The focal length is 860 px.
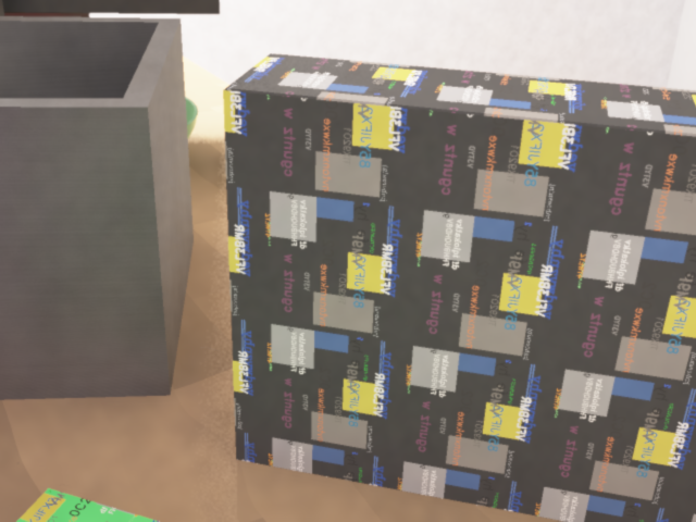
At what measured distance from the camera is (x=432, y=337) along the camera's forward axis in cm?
38.1

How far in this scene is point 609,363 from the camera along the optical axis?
36.7 centimetres

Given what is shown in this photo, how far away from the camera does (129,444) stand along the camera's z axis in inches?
17.69

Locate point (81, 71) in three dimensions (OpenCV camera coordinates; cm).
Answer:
(-18.2, -13.0, 58.2)

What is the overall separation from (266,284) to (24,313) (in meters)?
0.152

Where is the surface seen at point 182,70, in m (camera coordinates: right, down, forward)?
(-0.114, -0.131, 0.588)

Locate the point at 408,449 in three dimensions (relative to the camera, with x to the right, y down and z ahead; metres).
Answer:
(0.029, 0.091, 0.412)

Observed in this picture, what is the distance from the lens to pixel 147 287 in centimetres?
45.4

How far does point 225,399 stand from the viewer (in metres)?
0.486

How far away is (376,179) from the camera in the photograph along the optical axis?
35.3cm

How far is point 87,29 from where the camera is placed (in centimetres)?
57.0

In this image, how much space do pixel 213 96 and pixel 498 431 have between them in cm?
70.1

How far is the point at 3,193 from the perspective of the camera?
0.422m

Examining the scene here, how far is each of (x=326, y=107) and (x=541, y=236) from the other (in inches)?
3.98

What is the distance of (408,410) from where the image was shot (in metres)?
0.402

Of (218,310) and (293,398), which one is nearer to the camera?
(293,398)

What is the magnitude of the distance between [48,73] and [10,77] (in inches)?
1.02

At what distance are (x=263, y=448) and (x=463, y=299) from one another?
0.137 m

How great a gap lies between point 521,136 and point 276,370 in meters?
0.162

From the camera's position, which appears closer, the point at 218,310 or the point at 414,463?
the point at 414,463
